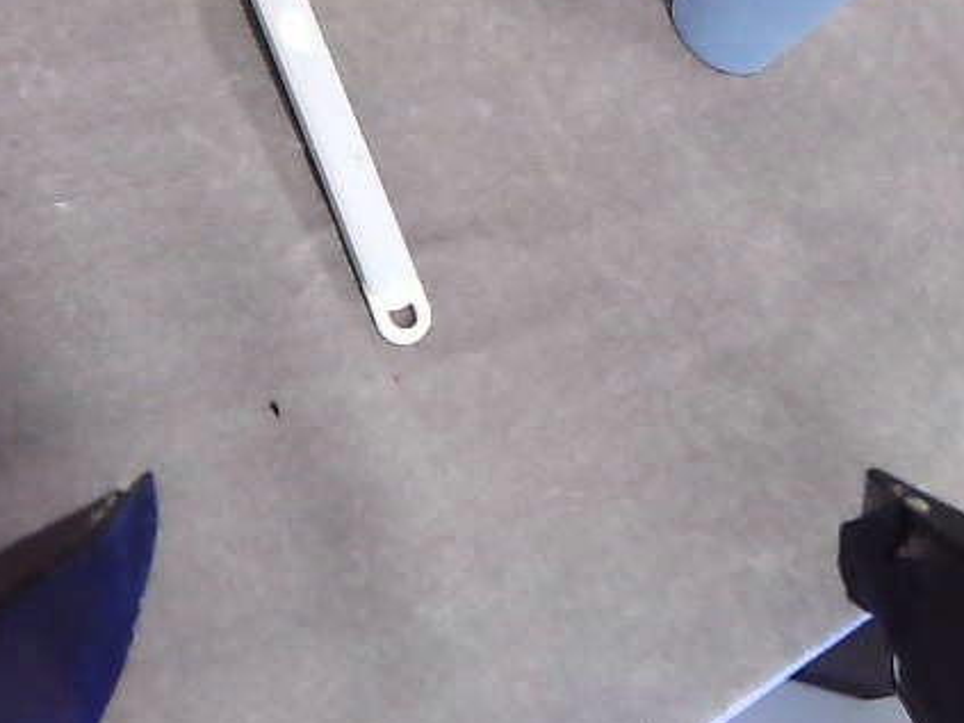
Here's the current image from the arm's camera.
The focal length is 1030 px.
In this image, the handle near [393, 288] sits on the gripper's left.
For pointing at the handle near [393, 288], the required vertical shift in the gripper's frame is down.
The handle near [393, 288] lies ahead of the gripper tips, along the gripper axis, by 22 centimetres.
